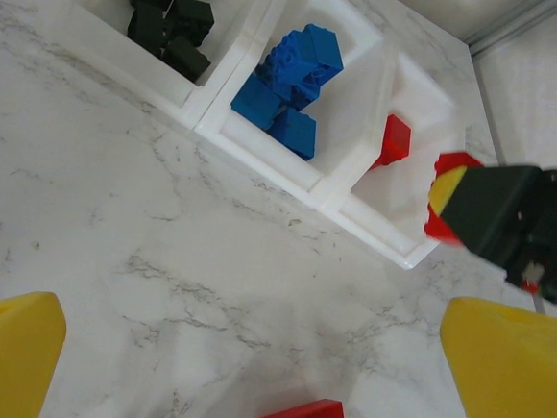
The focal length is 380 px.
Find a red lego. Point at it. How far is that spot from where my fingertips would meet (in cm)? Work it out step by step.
Where the fingertips would meet: pixel (252, 314), depth ≈ 9.5 cm
Red lego: pixel (302, 416), depth ≈ 25.8 cm
Ahead = object depth - fingertip depth = 25.8 - 9.5 = 16.3 cm
Right of the fingertips ≈ 3.7 cm
Down from the fingertips ≈ 12.2 cm
Straight-line distance = sqrt(ahead^2 + right^2 + down^2) = sqrt(16.3^2 + 3.7^2 + 12.2^2) = 20.7 cm
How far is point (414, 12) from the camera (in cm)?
59.9
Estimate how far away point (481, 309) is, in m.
0.081
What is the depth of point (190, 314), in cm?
26.2
